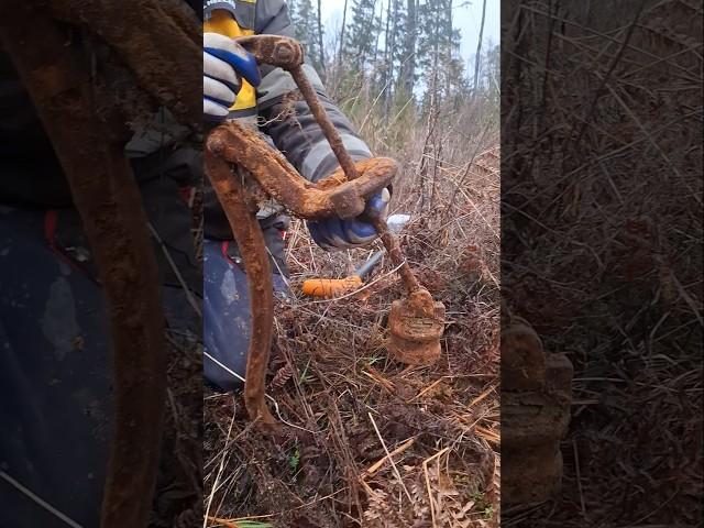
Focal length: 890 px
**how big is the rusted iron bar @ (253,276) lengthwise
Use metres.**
0.43 meters

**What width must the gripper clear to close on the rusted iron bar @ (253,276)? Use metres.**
0.04 meters

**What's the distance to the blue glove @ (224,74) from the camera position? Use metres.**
1.22 meters

